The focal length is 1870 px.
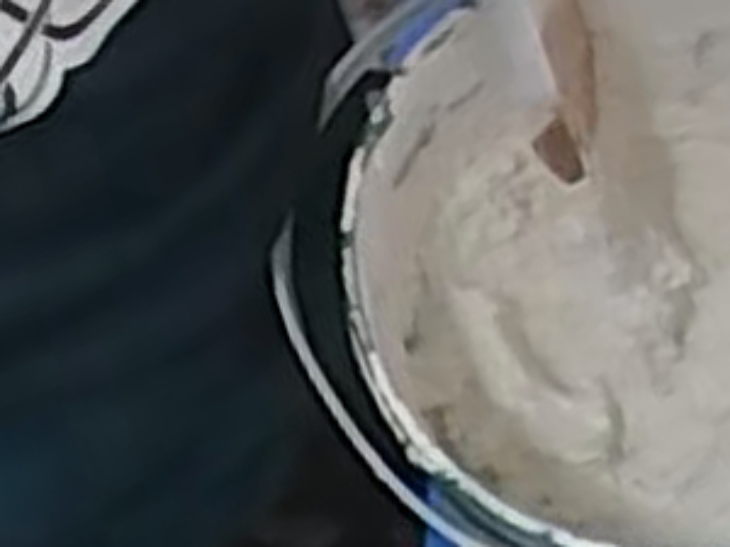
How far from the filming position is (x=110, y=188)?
447 mm

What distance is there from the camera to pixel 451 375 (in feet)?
1.942

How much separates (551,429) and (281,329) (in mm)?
117

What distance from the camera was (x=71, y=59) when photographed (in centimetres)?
41.3

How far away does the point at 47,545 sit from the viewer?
501 mm

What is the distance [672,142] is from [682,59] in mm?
44

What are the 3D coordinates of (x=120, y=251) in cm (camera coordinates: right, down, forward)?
(-5.9, -0.5, 45.8)

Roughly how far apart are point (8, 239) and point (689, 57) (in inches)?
9.42

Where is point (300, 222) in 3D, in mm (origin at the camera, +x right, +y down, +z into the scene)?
(-18, -14, 526)

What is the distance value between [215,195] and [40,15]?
103 millimetres

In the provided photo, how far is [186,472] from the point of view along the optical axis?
52.5 cm

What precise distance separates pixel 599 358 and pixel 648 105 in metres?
0.091

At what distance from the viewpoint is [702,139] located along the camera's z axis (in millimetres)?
601

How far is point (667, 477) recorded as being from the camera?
629 mm

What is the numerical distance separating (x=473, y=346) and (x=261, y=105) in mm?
126

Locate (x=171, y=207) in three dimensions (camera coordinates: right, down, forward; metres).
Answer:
(-0.049, -0.017, 0.475)

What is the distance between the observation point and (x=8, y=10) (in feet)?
1.270

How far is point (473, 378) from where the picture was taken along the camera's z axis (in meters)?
0.592
